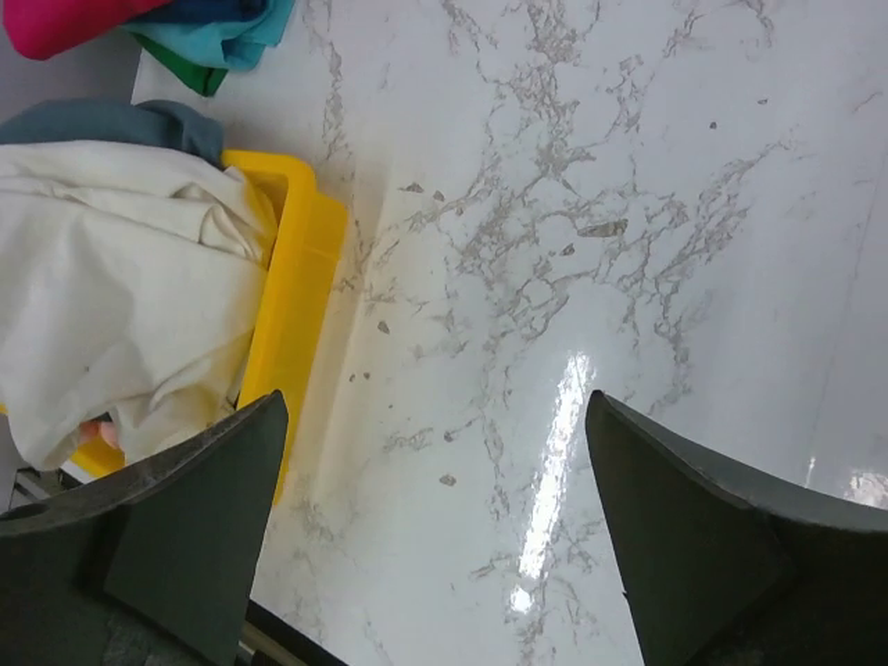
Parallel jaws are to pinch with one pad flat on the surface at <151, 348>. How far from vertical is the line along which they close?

19 deg

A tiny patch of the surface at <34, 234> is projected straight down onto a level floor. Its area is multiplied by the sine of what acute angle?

49 deg

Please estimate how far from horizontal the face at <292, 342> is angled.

78 deg

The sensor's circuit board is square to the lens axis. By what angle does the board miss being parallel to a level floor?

29 deg

